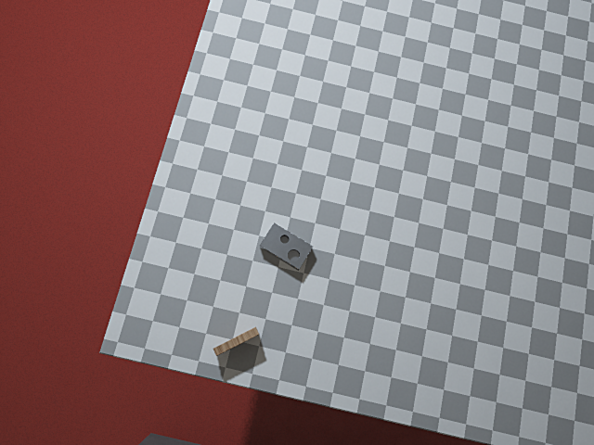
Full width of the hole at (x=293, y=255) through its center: 2cm
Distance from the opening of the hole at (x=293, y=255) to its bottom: 1cm
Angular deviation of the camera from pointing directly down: 13 degrees
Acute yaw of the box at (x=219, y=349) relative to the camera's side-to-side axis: 26 degrees
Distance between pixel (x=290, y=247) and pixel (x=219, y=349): 20cm
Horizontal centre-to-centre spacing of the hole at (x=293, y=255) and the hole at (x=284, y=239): 3cm
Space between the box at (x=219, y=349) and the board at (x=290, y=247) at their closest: 11cm
